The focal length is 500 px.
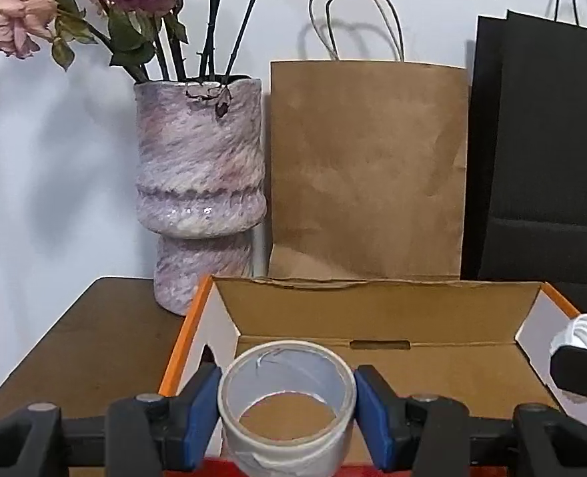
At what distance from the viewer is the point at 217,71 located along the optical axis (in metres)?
0.53

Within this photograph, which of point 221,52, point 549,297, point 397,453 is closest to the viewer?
point 397,453

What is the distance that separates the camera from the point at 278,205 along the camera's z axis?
529mm

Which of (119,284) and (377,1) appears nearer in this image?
(377,1)

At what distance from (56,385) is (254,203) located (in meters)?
0.25

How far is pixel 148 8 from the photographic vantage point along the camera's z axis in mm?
348

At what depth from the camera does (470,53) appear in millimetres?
503

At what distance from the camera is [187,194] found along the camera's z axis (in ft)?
1.46

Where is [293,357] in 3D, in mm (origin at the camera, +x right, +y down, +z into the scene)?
(0, 38, 156)

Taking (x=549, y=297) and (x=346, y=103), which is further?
(x=346, y=103)

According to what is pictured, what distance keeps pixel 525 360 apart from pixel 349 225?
0.735 ft

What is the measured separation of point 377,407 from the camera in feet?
0.38

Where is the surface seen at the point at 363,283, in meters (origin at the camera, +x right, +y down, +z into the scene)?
(0.063, 0.041, 0.443)

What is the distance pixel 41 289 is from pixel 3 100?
0.889ft

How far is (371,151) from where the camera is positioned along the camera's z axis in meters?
0.49

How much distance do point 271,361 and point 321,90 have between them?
0.38m

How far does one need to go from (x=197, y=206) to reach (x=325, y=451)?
347mm

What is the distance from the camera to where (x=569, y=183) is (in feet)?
1.42

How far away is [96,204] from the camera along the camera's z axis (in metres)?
0.59

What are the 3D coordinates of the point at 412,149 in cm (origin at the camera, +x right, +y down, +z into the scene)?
(11.8, -8.9, 48.0)

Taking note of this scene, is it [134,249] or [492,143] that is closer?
[492,143]

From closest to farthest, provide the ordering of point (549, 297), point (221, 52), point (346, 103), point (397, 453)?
point (397, 453) → point (549, 297) → point (346, 103) → point (221, 52)

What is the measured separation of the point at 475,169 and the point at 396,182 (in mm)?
88
